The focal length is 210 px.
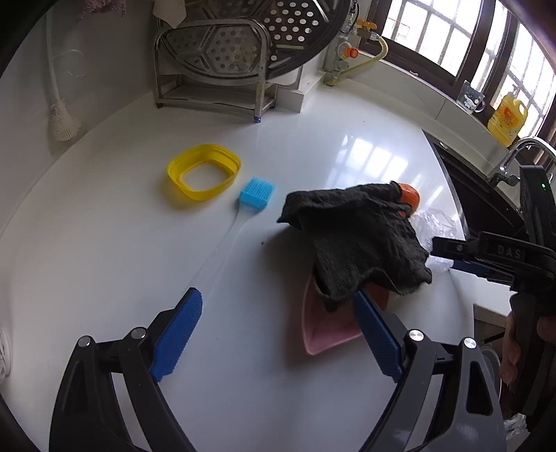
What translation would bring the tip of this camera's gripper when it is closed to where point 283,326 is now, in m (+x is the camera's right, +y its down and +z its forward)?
(0.004, 0.034, 0.016)

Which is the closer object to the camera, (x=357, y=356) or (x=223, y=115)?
(x=357, y=356)

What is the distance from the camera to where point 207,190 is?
7.54 inches

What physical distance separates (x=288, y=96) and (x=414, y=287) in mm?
356

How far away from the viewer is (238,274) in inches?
6.49

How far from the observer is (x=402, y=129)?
16.65 inches

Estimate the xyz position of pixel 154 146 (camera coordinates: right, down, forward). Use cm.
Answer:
(-17.2, -12.0, 24.2)

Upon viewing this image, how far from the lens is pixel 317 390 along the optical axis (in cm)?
12.1

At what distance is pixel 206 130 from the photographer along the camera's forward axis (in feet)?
0.90

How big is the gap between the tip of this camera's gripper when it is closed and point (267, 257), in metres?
0.05

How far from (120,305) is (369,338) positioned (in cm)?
17.8

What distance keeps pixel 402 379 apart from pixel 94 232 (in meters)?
0.26

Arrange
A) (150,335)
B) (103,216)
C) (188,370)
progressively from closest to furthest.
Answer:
1. (150,335)
2. (188,370)
3. (103,216)

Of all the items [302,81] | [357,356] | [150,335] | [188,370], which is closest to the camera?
[150,335]

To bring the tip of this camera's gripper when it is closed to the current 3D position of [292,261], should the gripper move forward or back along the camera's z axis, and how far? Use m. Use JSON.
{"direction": "forward", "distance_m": 0.048}

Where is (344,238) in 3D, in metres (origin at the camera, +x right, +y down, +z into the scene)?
(0.049, 0.004, 0.151)

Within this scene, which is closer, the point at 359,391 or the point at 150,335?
the point at 150,335

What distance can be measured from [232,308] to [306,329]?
56 mm

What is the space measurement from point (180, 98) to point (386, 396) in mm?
491

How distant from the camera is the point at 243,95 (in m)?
0.30

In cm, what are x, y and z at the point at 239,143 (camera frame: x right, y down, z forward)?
(-5.0, -11.9, 26.3)

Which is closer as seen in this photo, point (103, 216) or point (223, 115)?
point (103, 216)

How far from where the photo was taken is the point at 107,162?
21.6 cm

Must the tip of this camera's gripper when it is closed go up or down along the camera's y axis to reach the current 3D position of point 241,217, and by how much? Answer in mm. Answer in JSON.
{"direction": "up", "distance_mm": 49}

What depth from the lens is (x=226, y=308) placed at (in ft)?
0.48

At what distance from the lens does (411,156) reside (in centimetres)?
33.9
